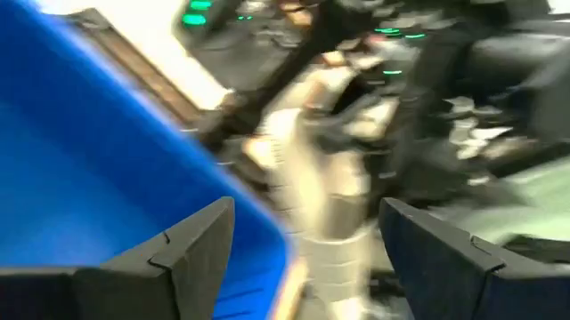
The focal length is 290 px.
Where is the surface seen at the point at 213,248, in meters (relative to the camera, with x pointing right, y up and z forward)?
(-0.021, -0.024, 0.082)

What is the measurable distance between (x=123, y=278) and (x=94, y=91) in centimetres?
40.4

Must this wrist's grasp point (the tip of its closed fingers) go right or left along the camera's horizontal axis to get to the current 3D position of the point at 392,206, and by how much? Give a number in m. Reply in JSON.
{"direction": "right", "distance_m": 0.025}

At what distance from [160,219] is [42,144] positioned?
0.21 metres

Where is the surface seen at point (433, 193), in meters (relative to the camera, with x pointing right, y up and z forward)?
(0.161, -0.034, 0.316)

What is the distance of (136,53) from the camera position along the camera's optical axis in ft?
2.08

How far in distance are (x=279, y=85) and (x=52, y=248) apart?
0.44 m

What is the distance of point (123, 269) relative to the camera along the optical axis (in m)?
0.06

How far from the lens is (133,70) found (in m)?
0.61

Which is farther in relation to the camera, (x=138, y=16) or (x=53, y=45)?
(x=138, y=16)

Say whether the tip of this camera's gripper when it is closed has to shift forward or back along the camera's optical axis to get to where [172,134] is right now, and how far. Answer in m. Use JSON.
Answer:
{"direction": "forward", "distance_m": 0.264}

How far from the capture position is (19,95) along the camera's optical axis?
421 millimetres

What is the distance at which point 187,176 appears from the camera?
1.333ft

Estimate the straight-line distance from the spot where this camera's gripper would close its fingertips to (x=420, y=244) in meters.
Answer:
0.04

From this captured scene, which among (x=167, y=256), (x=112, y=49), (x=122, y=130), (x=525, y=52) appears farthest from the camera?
(x=112, y=49)

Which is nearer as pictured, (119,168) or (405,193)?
(405,193)

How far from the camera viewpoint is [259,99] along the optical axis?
570 mm

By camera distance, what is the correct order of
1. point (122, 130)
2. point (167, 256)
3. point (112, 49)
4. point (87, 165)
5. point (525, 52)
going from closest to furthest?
point (167, 256)
point (525, 52)
point (122, 130)
point (87, 165)
point (112, 49)

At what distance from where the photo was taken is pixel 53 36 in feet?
1.10

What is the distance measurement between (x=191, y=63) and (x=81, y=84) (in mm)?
405

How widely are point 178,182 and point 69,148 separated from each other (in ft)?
0.67

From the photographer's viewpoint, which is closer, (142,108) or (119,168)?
(142,108)

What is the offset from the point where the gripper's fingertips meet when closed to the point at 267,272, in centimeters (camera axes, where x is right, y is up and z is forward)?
(-3.6, -13.0, 28.1)

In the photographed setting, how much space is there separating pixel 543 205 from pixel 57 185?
8.644 ft

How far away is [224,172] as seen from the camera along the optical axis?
0.40 metres

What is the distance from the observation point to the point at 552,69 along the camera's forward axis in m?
0.23

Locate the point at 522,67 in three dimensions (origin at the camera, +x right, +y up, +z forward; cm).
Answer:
(21.1, 8.5, 25.5)
